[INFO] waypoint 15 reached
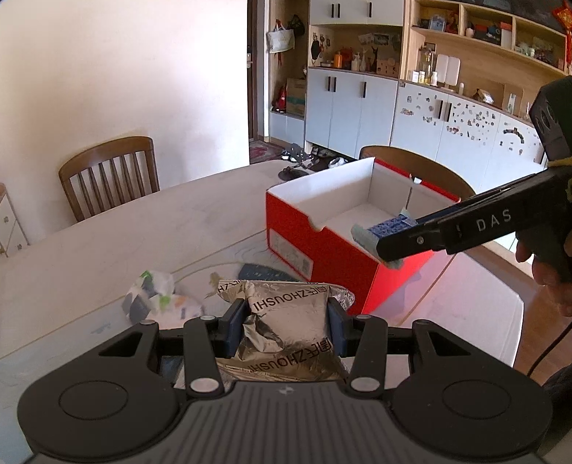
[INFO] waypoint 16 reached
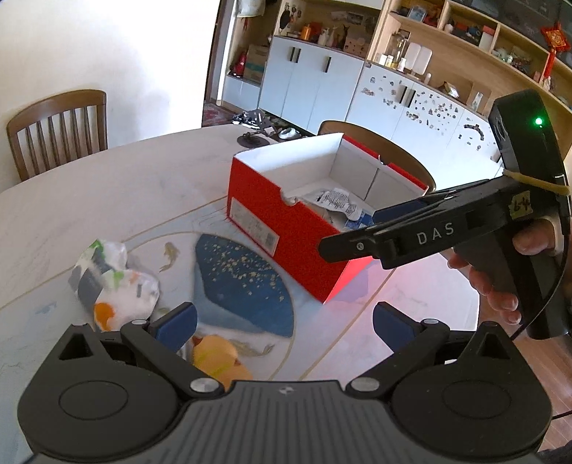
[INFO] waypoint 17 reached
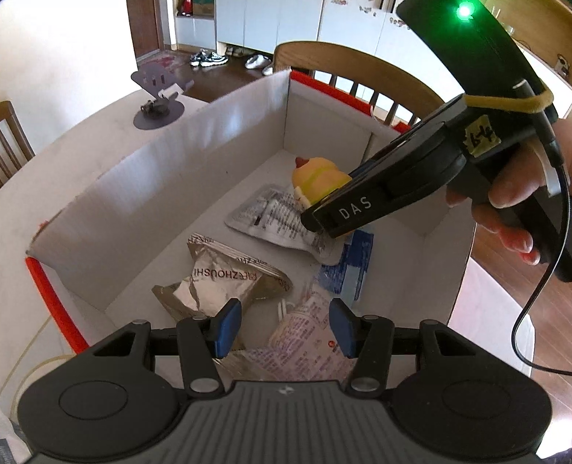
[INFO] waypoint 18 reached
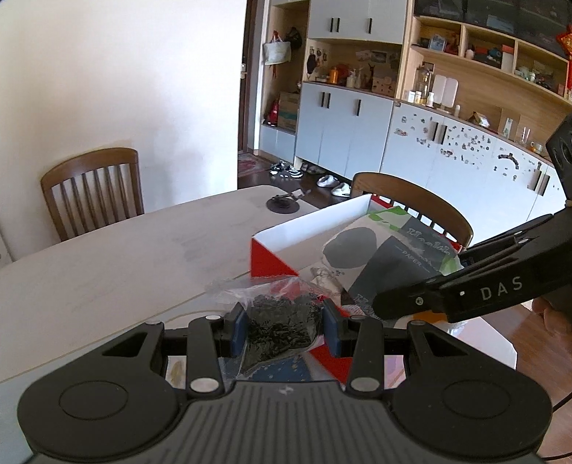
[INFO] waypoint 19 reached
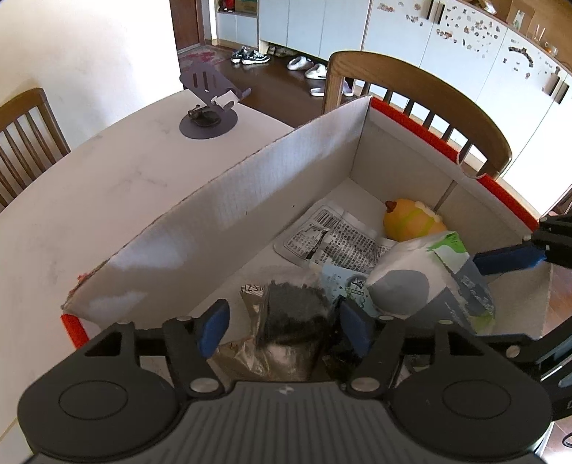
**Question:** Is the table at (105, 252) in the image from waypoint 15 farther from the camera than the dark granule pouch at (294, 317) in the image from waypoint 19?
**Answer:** Yes

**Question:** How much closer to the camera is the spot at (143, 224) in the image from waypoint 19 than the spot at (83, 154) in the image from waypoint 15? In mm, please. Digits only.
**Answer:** 636

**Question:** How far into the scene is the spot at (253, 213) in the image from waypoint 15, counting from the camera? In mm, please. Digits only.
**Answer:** 525

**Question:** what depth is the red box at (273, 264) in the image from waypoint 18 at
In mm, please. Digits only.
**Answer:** 337

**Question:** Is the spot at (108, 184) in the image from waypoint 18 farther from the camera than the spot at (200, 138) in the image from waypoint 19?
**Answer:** Yes

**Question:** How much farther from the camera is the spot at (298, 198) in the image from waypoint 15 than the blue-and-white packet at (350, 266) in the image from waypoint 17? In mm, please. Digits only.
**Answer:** 197

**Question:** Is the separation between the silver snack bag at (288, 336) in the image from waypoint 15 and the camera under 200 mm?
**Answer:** Yes

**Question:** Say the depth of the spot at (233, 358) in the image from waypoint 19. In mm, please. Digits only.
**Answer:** 161

